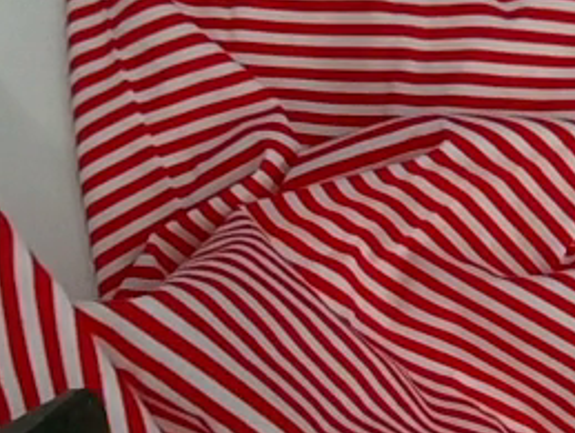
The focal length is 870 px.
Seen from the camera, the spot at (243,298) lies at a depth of 27.0 cm.
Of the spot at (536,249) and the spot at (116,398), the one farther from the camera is the spot at (536,249).
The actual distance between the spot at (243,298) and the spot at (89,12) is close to 16.1 cm.
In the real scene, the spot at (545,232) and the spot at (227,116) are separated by 13.7 cm, point to point.
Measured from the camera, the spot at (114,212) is 35.5 cm away.
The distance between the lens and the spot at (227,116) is 35.6 cm.
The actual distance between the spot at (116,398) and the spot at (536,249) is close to 18.8 cm.
